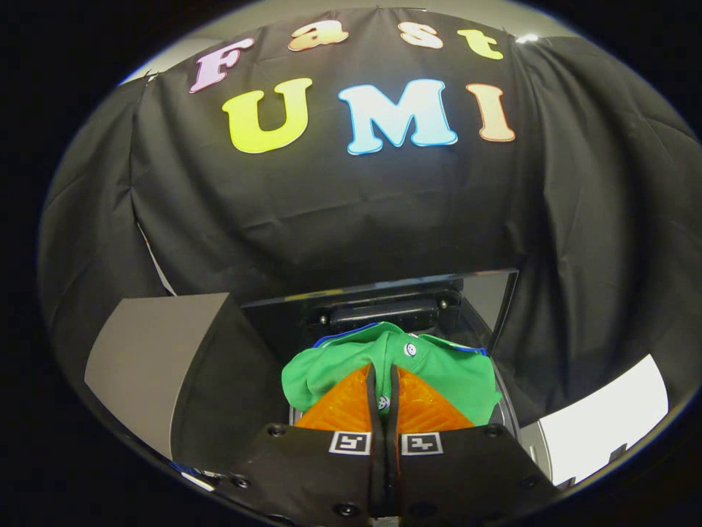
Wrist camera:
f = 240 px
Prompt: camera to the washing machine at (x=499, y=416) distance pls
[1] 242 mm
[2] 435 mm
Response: [1] 242 mm

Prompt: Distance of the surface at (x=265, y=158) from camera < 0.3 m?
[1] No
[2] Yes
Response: [1] No

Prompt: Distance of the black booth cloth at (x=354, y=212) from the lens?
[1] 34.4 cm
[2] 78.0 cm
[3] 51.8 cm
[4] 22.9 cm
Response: [2] 78.0 cm

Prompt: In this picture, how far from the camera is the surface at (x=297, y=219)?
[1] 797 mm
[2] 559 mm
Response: [1] 797 mm

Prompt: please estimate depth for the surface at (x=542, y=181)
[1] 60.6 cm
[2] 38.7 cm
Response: [1] 60.6 cm

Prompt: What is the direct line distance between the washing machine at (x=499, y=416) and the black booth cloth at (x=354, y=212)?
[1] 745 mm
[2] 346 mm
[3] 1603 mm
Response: [1] 745 mm

